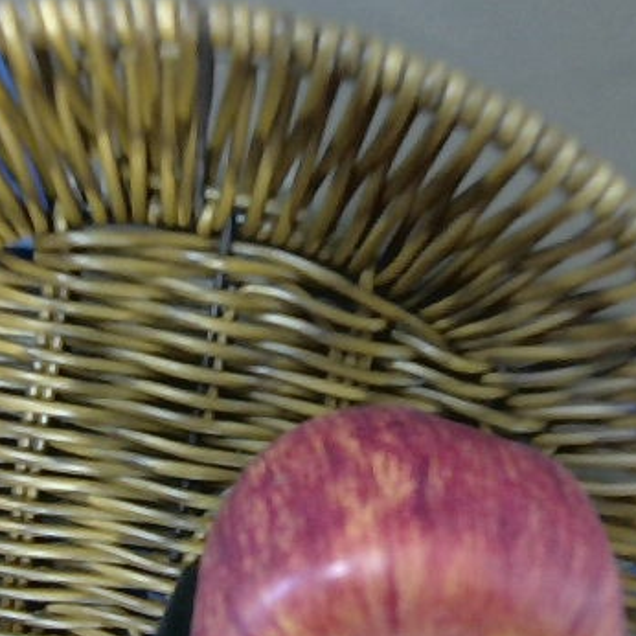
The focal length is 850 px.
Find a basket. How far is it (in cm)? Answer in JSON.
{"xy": [34, 256], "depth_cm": 16.8}
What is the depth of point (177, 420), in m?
0.173
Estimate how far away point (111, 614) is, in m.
0.183
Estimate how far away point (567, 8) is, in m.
0.162
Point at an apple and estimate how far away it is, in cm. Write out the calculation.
Position in the image: (410, 611)
Opposite edges: (197, 590), (620, 590)
Size in pixels = 620 - 197 = 423 px
Real size ~ 5.6 cm
Distance from the camera = focal length * real size / size in pixels = 850 * 5.6 / 423 = 11.3 cm
